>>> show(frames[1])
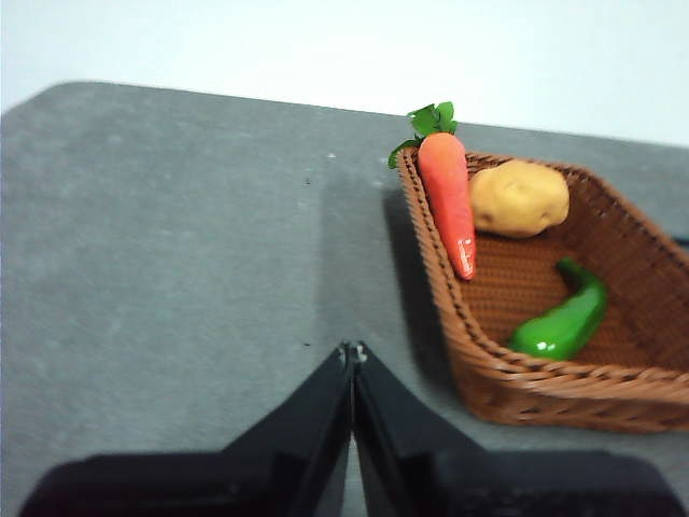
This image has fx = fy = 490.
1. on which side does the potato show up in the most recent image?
Right.
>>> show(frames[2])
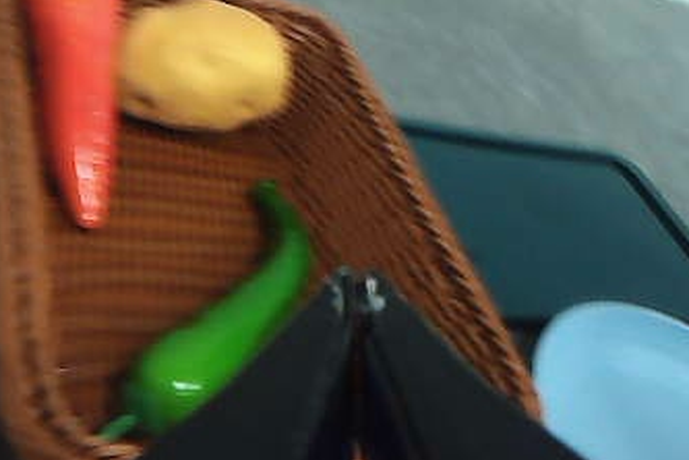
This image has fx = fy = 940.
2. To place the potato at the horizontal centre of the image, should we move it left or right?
Right.
